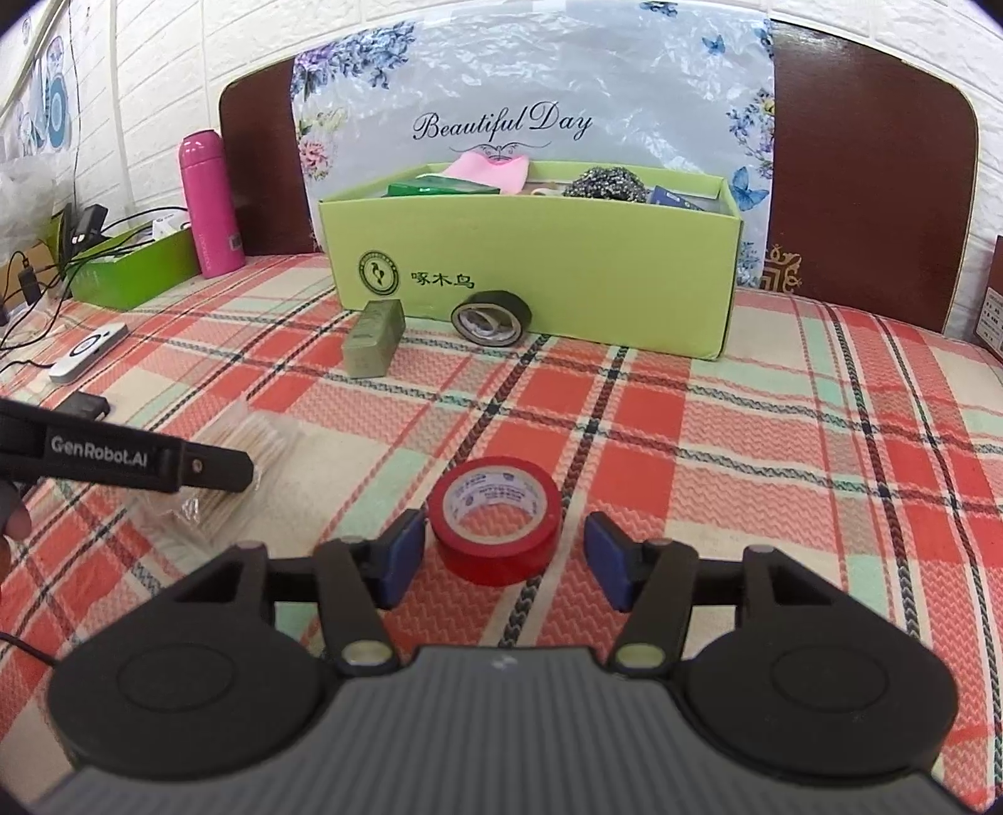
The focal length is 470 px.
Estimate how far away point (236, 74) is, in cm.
43.2
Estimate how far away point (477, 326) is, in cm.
29.0
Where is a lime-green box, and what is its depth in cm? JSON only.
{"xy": [618, 273], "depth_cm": 24.9}
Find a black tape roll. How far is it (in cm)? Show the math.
Location: (489, 318)
Edge pixels: (451, 318), (531, 318)
Span in the image = 531 - 451 = 80 px
Physical span ~ 5.0 cm
Depth = focal length * physical span / span in the image = 470 * 5.0 / 80 = 29.4 cm
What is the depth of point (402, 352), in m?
0.288
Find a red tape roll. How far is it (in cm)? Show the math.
Location: (499, 479)
Edge pixels: (485, 457), (508, 584)
Span in the image = sqrt((508 - 485)**2 + (584 - 457)**2) = 129 px
Physical span ~ 4.4 cm
Depth = focal length * physical span / span in the image = 470 * 4.4 / 129 = 16.0 cm
